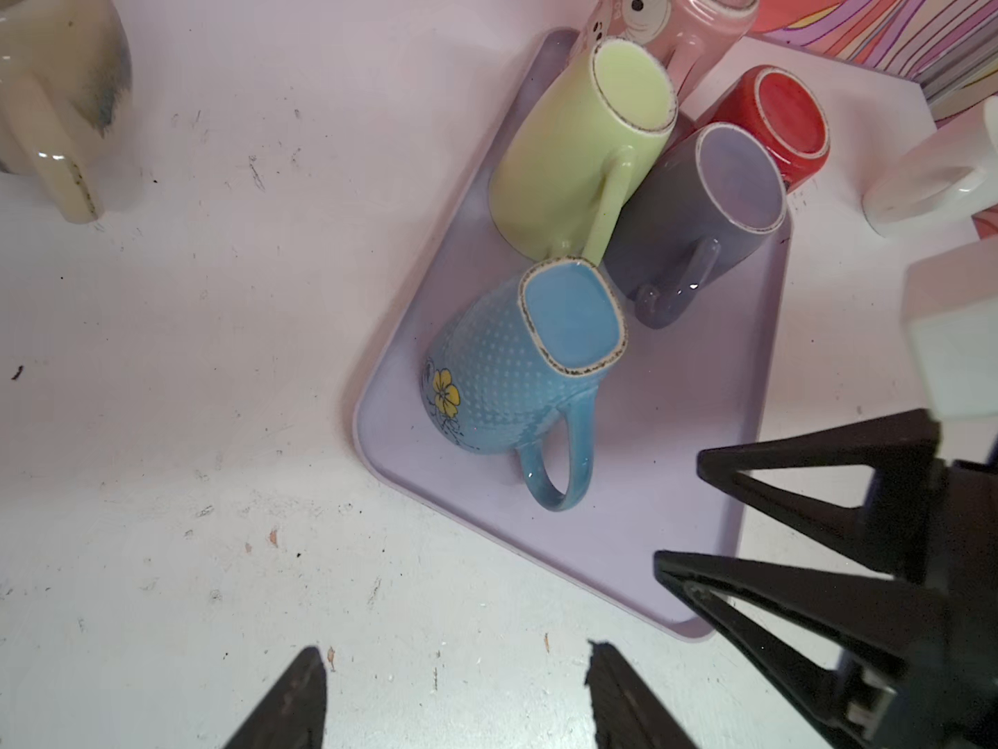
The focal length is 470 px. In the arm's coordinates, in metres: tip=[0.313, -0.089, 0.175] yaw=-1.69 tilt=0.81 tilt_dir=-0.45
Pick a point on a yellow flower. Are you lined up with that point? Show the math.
Yellow flower: at (444, 393)
Where the gripper would land if it went straight down: (351, 607)
Error right in the image ≈ 0.037 m
Error up in the image ≈ 0.100 m
Image right, in the arm's axes = (cos(yaw), sin(yaw)) = (cos(-1.69), sin(-1.69)) = (-0.119, -0.993)
Image up, in the arm's axes = (-sin(yaw), cos(yaw)) = (0.993, -0.119)
Move = error right × image right + error up × image up = 0.037 × (-0.119, -0.993) + 0.100 × (0.993, -0.119) = (0.095, -0.049) m
Target = tip + move = (0.313, -0.089) + (0.095, -0.049) = (0.408, -0.138) m
Length of the move = √(0.095² + (-0.049)²) = 0.107 m
Lined up (within 0.02 m)? 0.107 ≥ 0.02, so no
